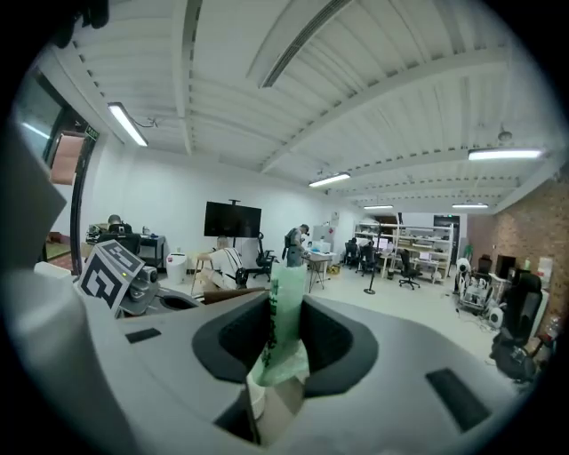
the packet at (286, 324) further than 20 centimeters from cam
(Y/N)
N
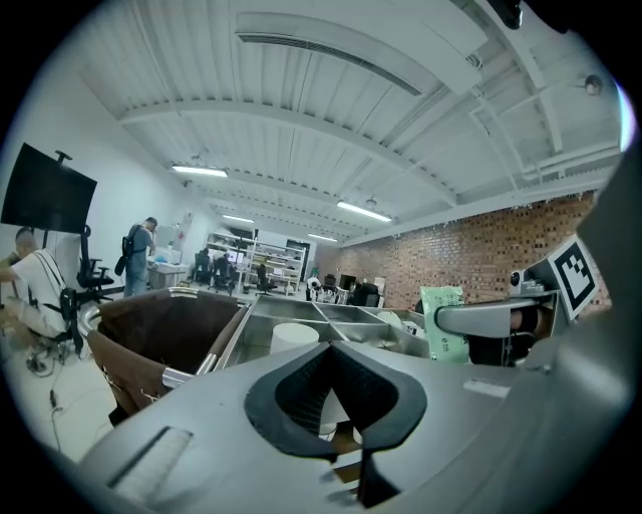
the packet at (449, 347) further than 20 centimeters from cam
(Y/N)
N
